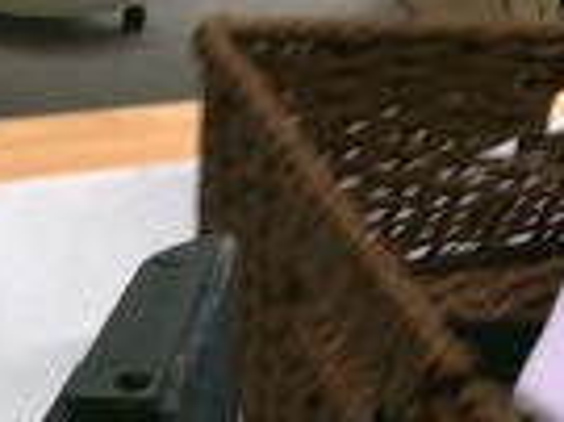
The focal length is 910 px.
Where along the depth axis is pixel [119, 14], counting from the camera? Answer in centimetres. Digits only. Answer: 205.3
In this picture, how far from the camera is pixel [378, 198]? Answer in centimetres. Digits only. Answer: 36.7
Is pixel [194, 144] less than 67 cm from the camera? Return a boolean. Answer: true
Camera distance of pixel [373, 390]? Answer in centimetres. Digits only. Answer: 20.6
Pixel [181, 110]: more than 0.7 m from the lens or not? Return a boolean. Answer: false
